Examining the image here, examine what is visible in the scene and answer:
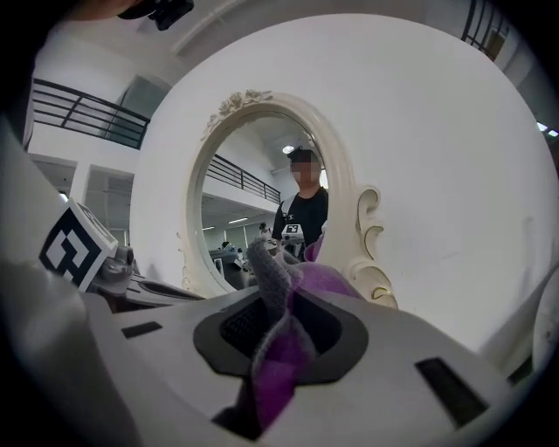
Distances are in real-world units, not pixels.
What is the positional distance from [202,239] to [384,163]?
557 millimetres

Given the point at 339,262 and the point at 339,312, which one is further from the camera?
the point at 339,262

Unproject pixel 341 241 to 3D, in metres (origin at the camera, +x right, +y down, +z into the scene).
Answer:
(0.099, 0.034, 0.211)

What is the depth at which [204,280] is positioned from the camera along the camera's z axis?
13.66 inches

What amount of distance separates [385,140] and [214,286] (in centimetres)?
55.0

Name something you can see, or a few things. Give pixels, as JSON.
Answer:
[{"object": "cloth", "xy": [318, 279]}, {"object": "mirror", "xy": [253, 200]}]

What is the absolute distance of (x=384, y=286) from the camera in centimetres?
17.8

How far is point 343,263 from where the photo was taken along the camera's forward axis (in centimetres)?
20.9

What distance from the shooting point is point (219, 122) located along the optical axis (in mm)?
369

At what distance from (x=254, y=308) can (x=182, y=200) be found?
50.4cm

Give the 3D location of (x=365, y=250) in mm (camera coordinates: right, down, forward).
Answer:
(139, 48, 197)

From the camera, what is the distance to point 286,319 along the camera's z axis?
0.270ft

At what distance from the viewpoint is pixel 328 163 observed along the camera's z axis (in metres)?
0.224

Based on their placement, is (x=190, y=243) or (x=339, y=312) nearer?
(x=339, y=312)

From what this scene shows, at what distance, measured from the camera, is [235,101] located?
0.326 meters

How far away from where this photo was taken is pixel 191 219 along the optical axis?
420mm

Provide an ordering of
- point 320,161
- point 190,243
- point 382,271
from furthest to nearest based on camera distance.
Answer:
1. point 190,243
2. point 320,161
3. point 382,271

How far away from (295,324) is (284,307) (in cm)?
1.7
